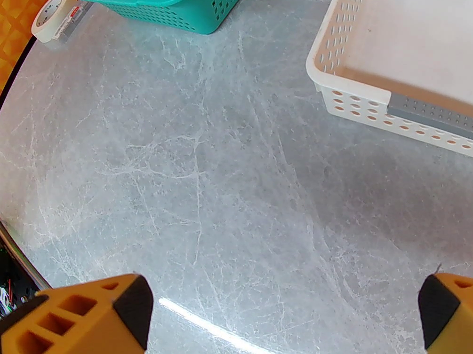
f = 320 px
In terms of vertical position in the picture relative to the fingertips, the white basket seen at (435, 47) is further up.
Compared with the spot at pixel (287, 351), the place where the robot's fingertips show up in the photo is higher.
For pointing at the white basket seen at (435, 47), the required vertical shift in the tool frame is up.
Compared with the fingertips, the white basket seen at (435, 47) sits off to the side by 162 millimeters to the right.
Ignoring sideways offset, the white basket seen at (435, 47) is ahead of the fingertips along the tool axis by 247 millimeters.
